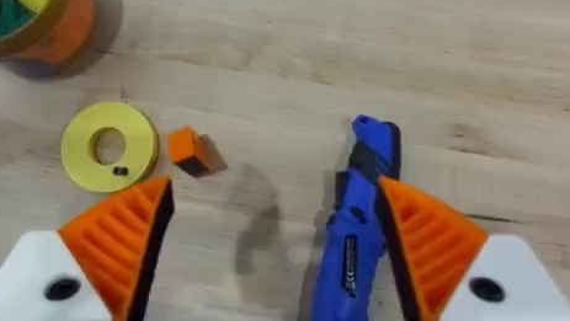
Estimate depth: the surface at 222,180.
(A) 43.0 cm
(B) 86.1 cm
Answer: (A) 43.0 cm
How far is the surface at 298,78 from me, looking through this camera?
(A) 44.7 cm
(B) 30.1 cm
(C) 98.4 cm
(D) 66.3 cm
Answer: (A) 44.7 cm
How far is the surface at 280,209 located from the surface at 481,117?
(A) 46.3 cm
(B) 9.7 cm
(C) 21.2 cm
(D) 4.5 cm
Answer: (C) 21.2 cm
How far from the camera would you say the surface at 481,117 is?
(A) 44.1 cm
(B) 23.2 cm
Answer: (A) 44.1 cm
